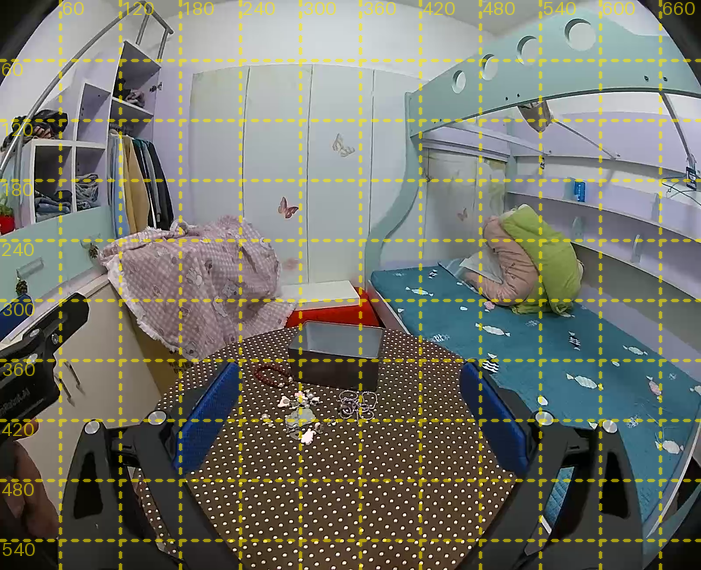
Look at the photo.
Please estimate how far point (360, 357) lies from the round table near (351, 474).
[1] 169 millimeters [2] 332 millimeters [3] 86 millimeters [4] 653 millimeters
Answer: [1] 169 millimeters
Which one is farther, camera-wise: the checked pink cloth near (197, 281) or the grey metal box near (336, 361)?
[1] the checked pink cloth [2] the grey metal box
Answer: [1] the checked pink cloth
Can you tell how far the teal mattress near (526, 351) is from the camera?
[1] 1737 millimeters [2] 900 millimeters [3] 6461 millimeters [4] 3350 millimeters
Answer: [2] 900 millimeters
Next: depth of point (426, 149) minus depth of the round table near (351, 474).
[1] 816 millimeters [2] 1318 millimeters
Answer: [2] 1318 millimeters
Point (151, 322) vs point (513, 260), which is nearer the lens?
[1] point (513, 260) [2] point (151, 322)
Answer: [2] point (151, 322)
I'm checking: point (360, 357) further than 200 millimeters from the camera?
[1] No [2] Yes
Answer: [2] Yes
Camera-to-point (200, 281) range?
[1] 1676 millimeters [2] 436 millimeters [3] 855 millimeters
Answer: [3] 855 millimeters
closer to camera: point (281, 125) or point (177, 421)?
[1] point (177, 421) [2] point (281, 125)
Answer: [1] point (177, 421)
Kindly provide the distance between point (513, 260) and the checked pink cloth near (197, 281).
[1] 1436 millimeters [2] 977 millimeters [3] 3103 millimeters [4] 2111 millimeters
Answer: [1] 1436 millimeters
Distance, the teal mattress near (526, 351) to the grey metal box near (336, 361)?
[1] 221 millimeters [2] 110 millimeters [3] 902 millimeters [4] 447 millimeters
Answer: [3] 902 millimeters
